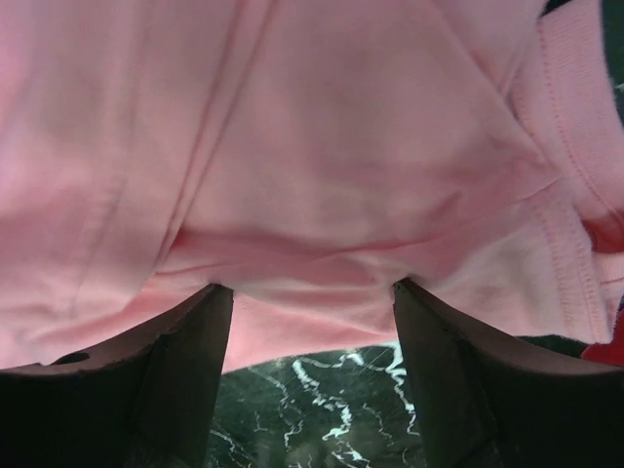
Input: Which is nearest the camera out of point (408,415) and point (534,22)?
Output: Point (534,22) is the nearer one.
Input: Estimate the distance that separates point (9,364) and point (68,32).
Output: Approximately 14.2 cm.
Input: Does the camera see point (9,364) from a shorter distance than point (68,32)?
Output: No.
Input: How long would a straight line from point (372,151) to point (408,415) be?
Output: 17.7 cm
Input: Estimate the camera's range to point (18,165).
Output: It's roughly 12.2 cm from the lens.
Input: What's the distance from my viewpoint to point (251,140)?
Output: Depth: 11.9 cm.
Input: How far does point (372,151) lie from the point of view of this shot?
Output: About 11.9 cm from the camera.
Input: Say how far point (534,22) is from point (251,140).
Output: About 8.4 cm apart.
